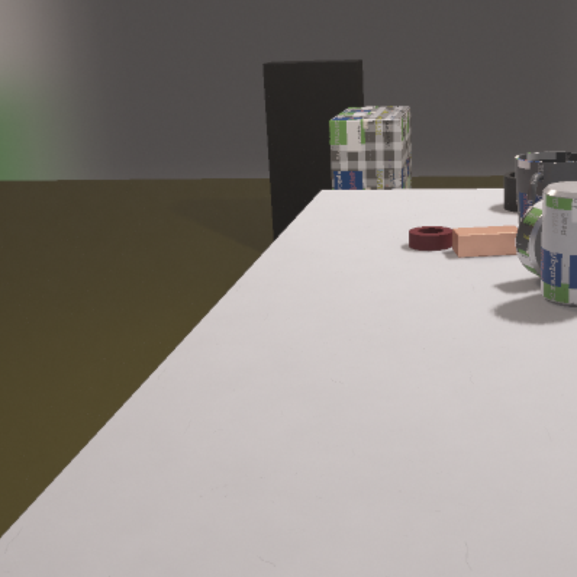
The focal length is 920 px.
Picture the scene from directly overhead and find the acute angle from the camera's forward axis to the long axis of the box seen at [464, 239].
about 90°
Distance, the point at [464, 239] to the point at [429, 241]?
about 5.3 cm
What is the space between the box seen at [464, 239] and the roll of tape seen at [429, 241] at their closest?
about 0.8 cm
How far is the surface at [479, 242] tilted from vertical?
about 1°
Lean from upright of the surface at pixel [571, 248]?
about 0°
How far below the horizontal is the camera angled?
about 16°
